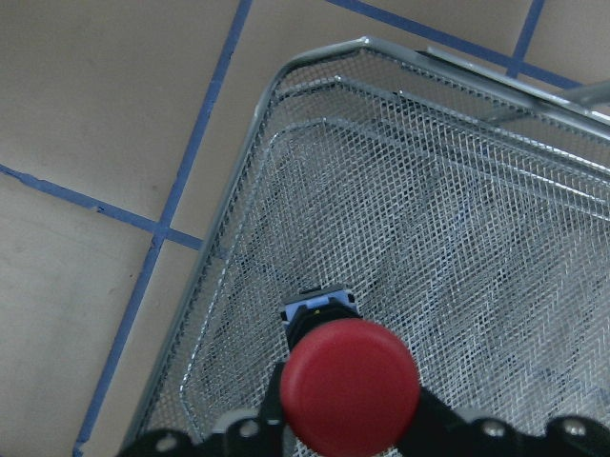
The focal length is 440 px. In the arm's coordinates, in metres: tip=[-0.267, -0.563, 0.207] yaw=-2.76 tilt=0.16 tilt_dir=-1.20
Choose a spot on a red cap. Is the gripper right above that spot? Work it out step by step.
Red cap: pixel (350, 380)
Going straight down, the gripper lands at: (339, 387)
Error right in the picture ~ 0.001 m
Error up in the picture ~ 0.011 m
Picture right, in the arm's axes = (cos(yaw), sin(yaw)) = (cos(-2.76), sin(-2.76)) = (-0.928, -0.372)
Picture up, in the arm's axes = (-sin(yaw), cos(yaw)) = (0.372, -0.928)
Move = error right * picture right + error up * picture up = 0.001 * (-0.928, -0.372) + 0.011 * (0.372, -0.928) = (0.003, -0.011) m
New position = tip + move = (-0.267, -0.563) + (0.003, -0.011) = (-0.264, -0.574) m
Distance to move = sqrt(0.003**2 + (-0.011)**2) = 0.011 m
Lined up (within 0.02 m)? 0.011 < 0.02, so yes
